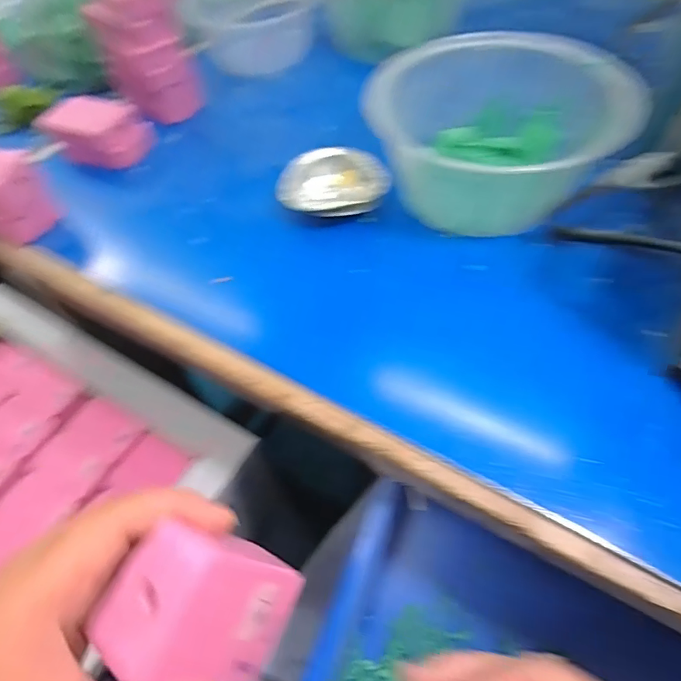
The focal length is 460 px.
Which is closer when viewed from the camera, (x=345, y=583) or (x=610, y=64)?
(x=345, y=583)

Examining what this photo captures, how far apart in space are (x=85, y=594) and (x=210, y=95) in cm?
46.1

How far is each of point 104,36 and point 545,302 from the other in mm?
442

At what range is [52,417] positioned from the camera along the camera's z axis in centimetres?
47.3

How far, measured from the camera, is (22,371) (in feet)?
1.636

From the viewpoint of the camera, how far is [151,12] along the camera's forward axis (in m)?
0.381

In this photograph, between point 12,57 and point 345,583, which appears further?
point 12,57

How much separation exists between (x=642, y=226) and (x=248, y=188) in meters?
0.305

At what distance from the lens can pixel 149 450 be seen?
0.450 metres

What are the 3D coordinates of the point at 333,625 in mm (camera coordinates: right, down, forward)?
(-4, 170, 275)

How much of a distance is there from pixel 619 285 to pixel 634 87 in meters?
0.128

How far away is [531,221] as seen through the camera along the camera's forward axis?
325 mm

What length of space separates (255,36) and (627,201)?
0.410m

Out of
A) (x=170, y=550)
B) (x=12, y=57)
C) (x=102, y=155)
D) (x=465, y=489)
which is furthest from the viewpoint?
(x=12, y=57)

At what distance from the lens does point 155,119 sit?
1.445 feet

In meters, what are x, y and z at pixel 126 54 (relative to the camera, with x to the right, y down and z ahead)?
(-0.186, -0.248, 0.400)

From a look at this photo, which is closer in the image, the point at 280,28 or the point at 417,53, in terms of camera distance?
the point at 417,53

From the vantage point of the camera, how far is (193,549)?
0.153m

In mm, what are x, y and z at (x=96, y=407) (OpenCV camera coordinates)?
(-256, 70, 483)

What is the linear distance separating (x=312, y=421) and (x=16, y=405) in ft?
1.241

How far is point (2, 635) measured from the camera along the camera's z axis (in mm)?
142

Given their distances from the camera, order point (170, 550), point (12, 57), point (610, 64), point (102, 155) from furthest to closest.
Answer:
point (12, 57), point (102, 155), point (610, 64), point (170, 550)

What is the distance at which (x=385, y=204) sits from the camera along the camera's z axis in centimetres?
35.7
